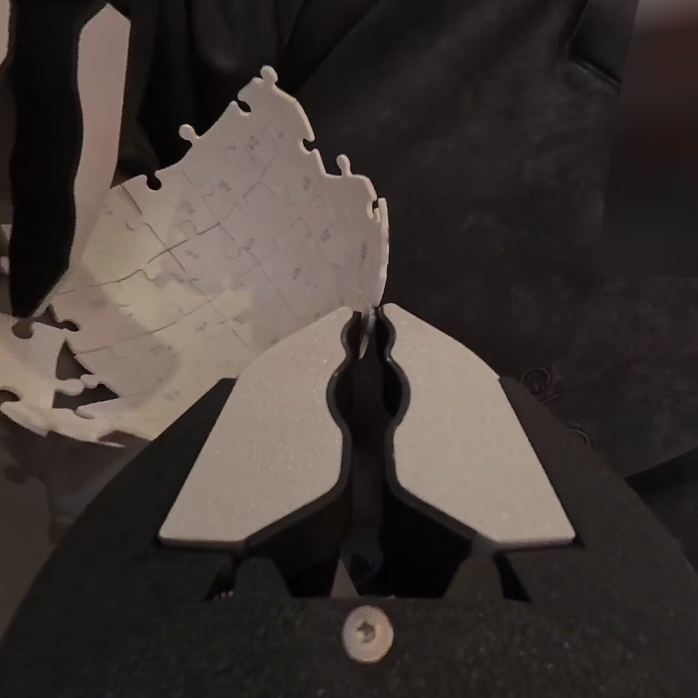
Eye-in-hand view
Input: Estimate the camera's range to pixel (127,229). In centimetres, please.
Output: Roughly 17.6 cm.
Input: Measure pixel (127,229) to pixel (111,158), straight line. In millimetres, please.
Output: My estimate is 44 mm.
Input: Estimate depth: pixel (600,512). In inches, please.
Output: It's roughly 2.5 in from the lens.
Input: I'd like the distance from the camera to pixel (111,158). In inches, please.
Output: Its depth is about 5.3 in.
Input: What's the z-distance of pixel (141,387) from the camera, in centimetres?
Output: It's 15.5 cm away.
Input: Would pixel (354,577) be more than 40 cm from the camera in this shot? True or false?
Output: False.
